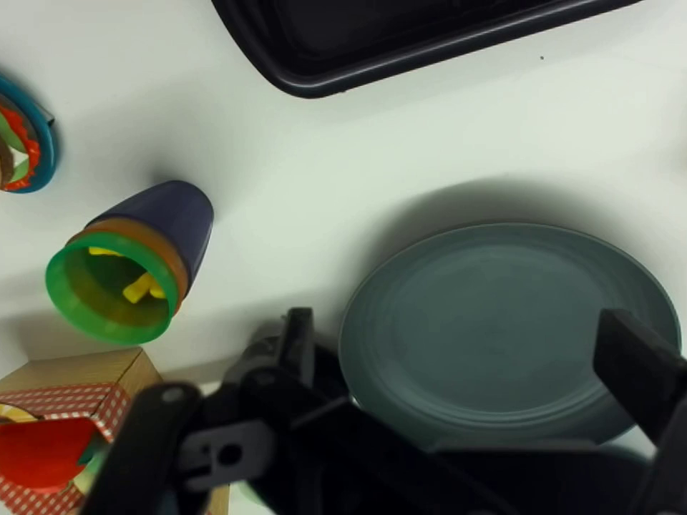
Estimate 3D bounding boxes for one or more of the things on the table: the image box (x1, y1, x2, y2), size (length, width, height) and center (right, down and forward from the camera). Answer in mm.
purple plastic cup: [88, 180, 214, 295]; [71, 26, 70]; [-118, -34, 372] mm

